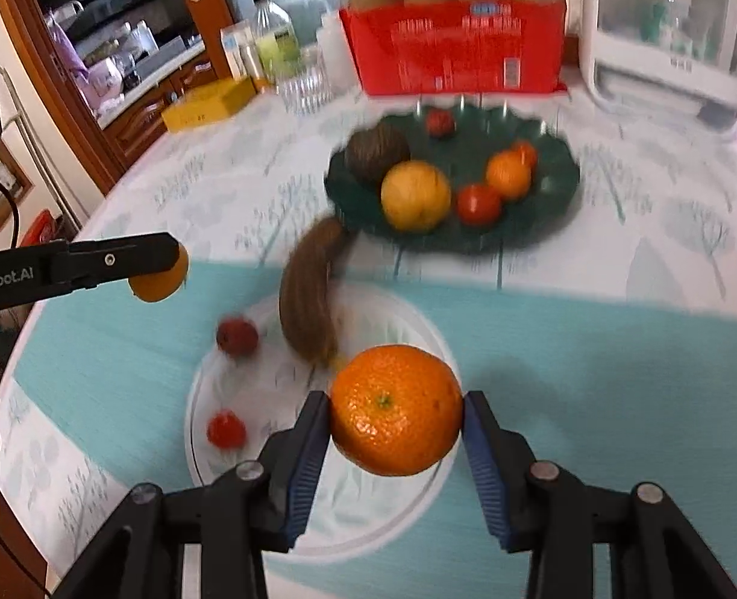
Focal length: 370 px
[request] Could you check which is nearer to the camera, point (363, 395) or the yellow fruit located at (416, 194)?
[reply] That would be point (363, 395).
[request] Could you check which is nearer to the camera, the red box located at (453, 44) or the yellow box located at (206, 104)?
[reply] That would be the red box.
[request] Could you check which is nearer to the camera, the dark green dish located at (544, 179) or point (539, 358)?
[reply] That would be point (539, 358).
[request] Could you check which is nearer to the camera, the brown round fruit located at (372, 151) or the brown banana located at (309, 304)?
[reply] That would be the brown banana.
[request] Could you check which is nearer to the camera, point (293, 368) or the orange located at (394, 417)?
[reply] That would be the orange located at (394, 417).
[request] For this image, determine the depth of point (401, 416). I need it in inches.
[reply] 4.2 inches or so.
